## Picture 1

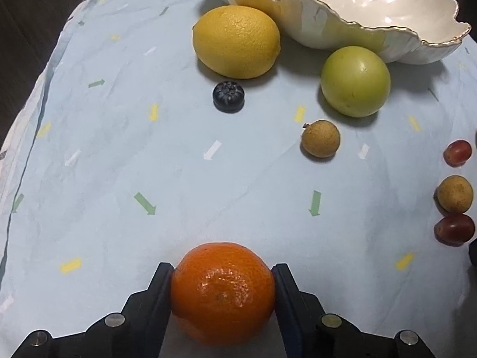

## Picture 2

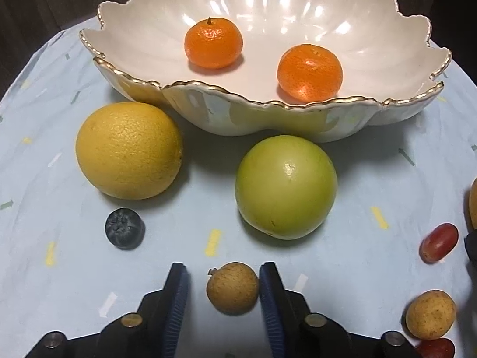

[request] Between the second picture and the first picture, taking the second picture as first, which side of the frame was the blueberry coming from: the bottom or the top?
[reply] The bottom.
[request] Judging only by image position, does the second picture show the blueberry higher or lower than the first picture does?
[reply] Lower.
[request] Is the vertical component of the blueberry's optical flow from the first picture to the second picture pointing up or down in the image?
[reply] Down.
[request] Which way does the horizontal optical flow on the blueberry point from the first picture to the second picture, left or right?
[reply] Left.
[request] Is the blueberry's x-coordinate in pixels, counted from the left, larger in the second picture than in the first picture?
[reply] No.
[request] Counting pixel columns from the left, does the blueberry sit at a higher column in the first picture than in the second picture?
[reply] Yes.
